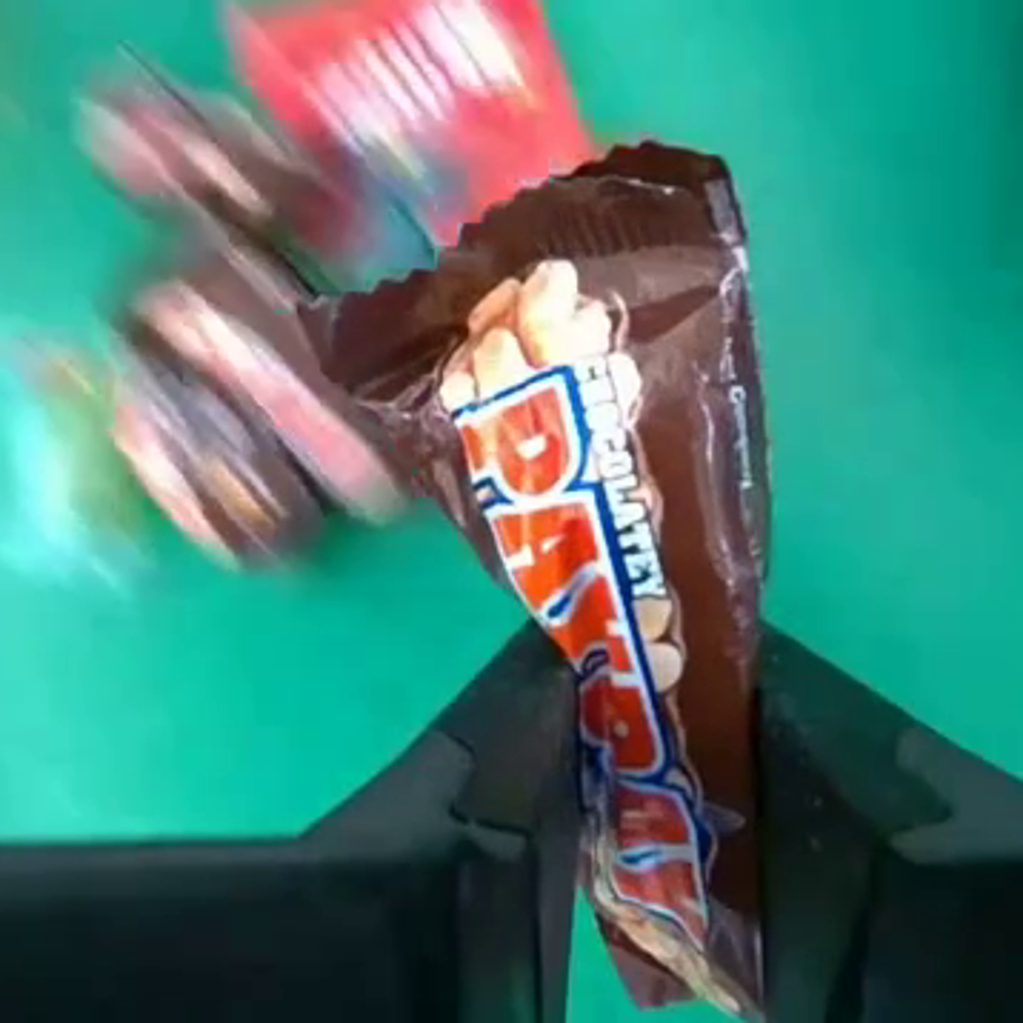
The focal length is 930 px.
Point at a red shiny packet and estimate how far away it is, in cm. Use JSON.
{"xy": [407, 78], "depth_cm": 25.7}
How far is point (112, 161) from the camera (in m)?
0.277
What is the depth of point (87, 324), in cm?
28.2
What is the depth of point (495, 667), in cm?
8.7
